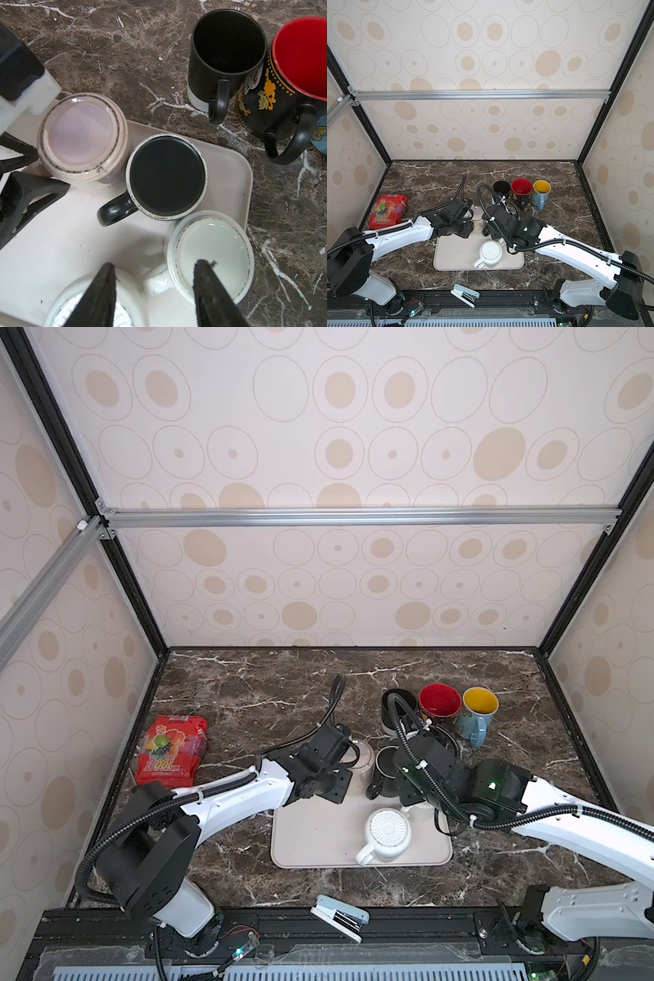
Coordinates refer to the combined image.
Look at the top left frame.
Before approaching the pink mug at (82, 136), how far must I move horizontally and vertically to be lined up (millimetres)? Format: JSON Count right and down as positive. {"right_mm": -63, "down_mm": -15}
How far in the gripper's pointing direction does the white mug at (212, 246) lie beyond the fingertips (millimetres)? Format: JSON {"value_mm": 76}
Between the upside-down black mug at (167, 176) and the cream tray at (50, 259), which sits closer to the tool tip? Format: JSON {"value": "upside-down black mug"}
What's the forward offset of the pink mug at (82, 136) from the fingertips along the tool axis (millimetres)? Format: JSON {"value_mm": 115}
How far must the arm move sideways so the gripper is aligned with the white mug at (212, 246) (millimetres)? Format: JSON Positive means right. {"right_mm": 55}
